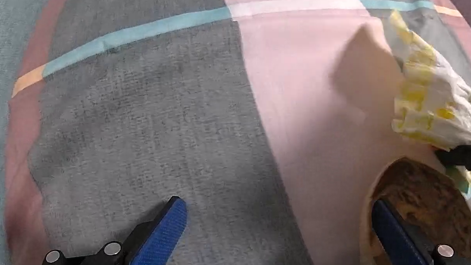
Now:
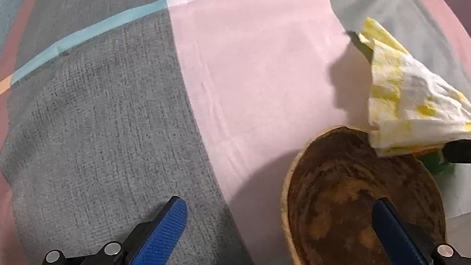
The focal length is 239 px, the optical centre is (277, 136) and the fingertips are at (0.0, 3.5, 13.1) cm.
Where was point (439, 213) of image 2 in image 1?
out of view
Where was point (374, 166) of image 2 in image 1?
[420, 191]
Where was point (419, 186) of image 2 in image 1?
[456, 210]
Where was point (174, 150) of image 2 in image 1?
[246, 170]
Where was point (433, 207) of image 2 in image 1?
[466, 230]
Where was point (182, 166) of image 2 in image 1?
[254, 186]
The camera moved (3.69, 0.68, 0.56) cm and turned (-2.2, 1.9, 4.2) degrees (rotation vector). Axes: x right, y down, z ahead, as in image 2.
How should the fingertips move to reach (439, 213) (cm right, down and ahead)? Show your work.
Match in image 1: out of view, so can't triangulate
Depth by eye ≈ 11.3 cm
Right of the camera ≈ 9.6 cm
Down from the camera ≈ 4.6 cm
Offset = (right, down, depth) - fingertips = (9.6, 4.6, 11.3) - (0.0, 3.5, 13.1) = (9.6, 1.1, -1.8) cm
Between the fingers? no
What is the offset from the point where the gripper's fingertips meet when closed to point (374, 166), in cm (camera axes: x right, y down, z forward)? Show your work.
Match in image 1: (420, 191)
Lens distortion: too large to triangulate
Depth by eye ≈ 13.7 cm
Right of the camera ≈ 5.9 cm
Down from the camera ≈ 1.9 cm
Offset = (right, down, depth) - fingertips = (5.9, 1.9, 13.7) - (0.0, 3.5, 13.1) = (5.9, -1.6, 0.6) cm
Between the fingers? no
